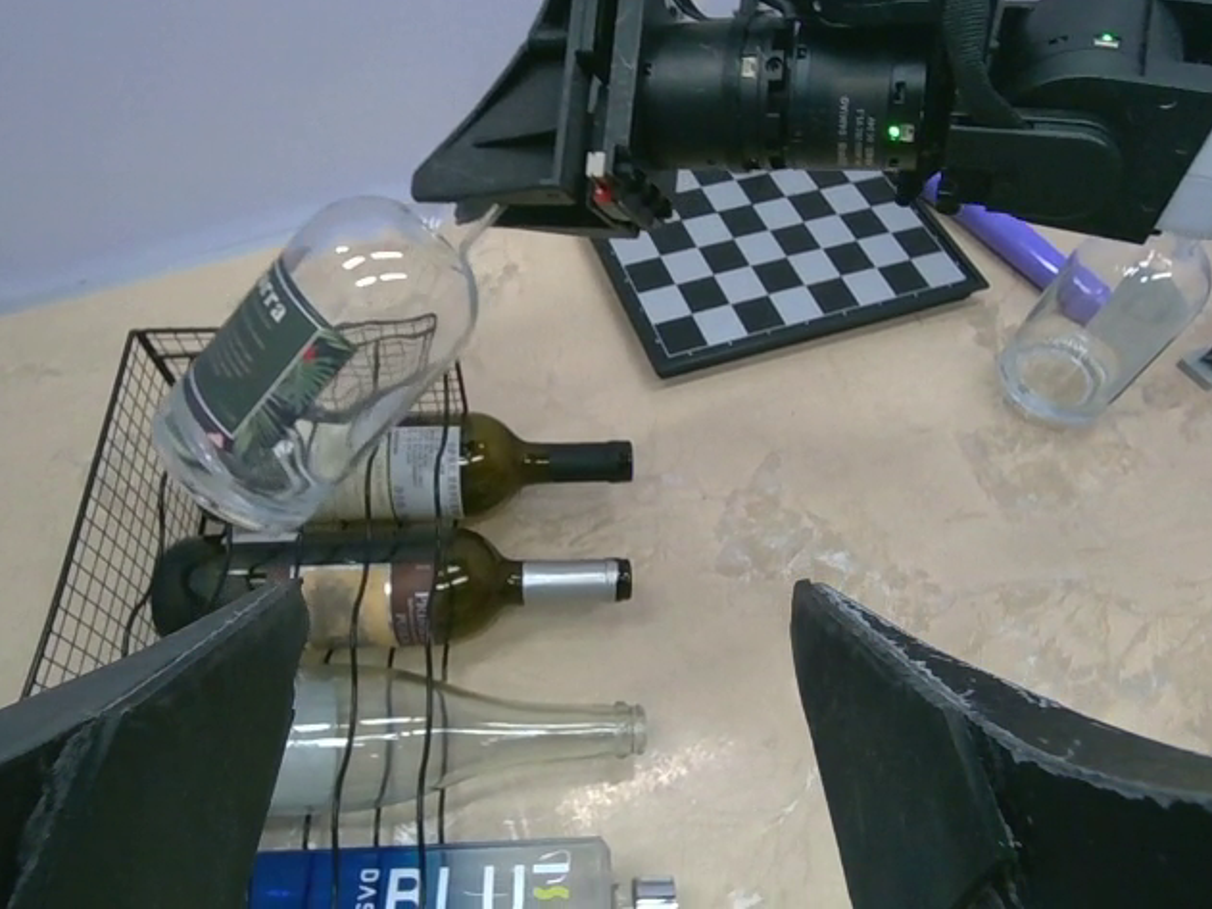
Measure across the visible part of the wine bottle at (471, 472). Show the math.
True size ≈ 7.0 cm
Edges: (469, 414), (473, 517)
Size in the image = √((473 − 469)² + (517 − 414)²) = 103 px
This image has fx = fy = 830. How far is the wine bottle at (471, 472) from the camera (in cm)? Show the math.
Distance from the camera = focal length × true size / size in the image = 830 × 7.0 / 103 = 56.4 cm
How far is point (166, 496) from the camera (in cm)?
61.1
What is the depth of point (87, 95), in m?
0.624
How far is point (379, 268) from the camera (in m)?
0.357
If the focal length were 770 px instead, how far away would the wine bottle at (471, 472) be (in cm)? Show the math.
Distance from the camera = focal length × true size / size in the image = 770 × 7.0 / 103 = 52.3 cm
